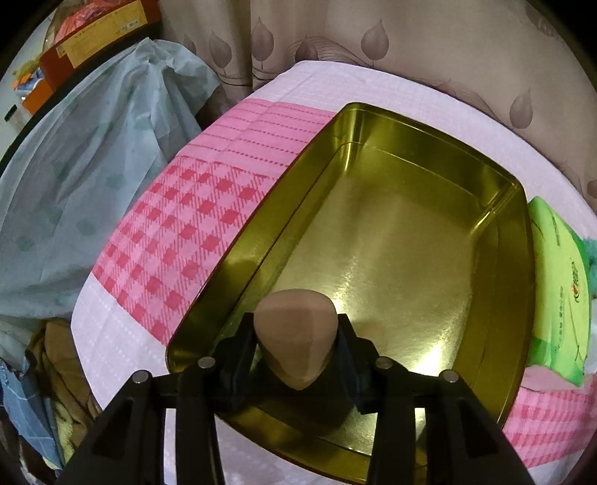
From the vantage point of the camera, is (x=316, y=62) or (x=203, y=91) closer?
(x=316, y=62)

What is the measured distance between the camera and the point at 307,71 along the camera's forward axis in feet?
1.00

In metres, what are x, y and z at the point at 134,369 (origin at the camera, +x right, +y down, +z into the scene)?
(-0.124, 0.087, 0.129)

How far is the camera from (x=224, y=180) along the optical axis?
0.640 feet

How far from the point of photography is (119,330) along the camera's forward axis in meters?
0.14

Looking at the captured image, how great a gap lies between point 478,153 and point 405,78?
0.945ft

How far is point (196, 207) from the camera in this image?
0.18 metres

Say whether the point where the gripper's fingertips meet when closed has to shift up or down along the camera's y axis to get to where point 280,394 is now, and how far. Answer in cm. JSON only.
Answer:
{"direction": "down", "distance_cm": 4.9}

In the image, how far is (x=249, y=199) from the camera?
0.603 ft

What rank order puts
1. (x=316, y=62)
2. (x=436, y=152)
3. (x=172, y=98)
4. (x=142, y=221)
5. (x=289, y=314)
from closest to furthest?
(x=289, y=314)
(x=436, y=152)
(x=142, y=221)
(x=316, y=62)
(x=172, y=98)

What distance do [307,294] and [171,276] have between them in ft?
0.37

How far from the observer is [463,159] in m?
0.15

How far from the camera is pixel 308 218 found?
0.17m

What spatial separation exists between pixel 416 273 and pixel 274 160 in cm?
15.7

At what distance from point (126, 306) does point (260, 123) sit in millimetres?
235

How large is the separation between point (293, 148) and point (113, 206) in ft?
1.82

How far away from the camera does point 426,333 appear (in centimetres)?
12.9

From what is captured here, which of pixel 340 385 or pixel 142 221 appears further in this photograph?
pixel 142 221

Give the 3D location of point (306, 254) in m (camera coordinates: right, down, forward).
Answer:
(0.008, -0.002, 0.158)

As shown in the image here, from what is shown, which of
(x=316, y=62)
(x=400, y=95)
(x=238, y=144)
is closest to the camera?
(x=238, y=144)

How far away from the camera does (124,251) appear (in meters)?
0.17

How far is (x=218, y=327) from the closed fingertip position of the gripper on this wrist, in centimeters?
4.8

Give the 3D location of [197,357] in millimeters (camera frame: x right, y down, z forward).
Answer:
(-55, 57, 113)

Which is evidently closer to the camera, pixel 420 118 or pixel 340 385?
pixel 340 385

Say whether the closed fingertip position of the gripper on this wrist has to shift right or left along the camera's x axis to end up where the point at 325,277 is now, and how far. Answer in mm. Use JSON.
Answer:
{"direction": "right", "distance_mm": 21}

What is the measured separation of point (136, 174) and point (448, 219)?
661 mm

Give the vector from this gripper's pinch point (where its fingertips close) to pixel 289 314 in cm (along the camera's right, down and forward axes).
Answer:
(-0.2, -0.8, -2.8)
